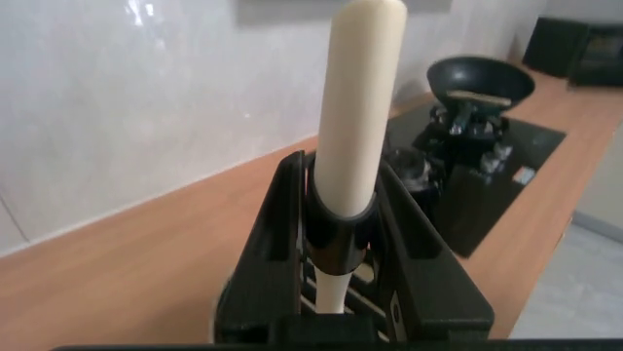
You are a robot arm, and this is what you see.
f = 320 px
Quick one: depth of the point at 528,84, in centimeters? 83.2 cm.
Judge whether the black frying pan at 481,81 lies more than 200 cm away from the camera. No.
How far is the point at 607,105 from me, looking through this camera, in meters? 1.085 m.
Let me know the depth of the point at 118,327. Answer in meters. 0.375 m.
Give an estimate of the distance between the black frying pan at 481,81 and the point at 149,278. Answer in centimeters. 98.6 cm.
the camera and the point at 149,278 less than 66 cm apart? Yes.
